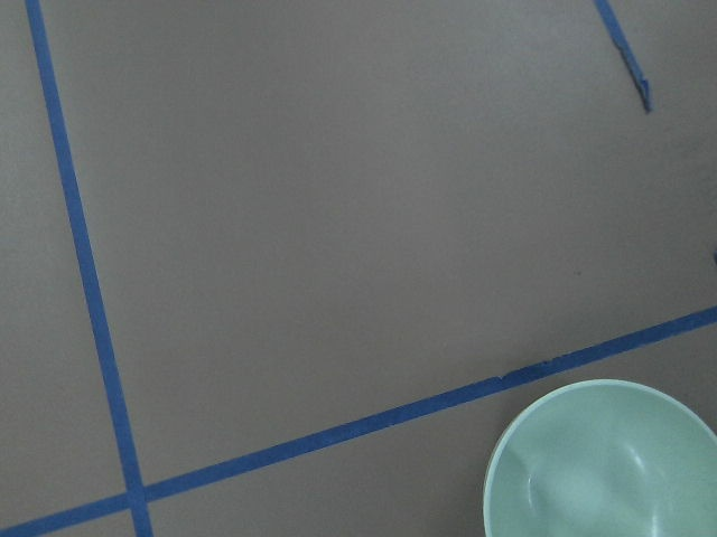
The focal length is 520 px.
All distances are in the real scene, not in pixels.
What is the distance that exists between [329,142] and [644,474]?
28.9 cm

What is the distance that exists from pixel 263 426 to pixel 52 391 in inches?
5.35

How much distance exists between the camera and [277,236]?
34.8 centimetres

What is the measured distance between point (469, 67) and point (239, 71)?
16.3 centimetres

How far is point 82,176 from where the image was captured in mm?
354

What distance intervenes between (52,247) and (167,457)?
15.8cm

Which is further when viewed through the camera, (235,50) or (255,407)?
(235,50)

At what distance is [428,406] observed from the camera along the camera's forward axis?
0.328 m

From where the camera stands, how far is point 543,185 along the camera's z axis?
0.355 m

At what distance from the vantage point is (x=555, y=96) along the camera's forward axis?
36.7cm

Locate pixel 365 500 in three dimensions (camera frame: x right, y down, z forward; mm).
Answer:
(4, 140, 317)

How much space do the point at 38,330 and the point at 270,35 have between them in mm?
255

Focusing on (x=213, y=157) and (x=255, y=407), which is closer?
(x=255, y=407)

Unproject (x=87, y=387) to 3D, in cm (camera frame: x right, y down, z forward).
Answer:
(-17.1, 7.3, 32.8)

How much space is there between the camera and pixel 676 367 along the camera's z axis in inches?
13.13

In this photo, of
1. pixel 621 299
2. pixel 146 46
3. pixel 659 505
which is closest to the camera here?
pixel 659 505

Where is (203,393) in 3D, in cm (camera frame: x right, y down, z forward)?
(-9.8, 7.7, 32.9)

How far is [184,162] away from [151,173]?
0.023 m

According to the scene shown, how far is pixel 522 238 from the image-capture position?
1.144ft

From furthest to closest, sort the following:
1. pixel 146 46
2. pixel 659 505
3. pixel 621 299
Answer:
pixel 146 46 > pixel 621 299 > pixel 659 505

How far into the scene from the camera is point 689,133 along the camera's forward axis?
1.186 feet

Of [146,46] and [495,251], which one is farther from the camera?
[146,46]

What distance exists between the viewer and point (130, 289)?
341mm
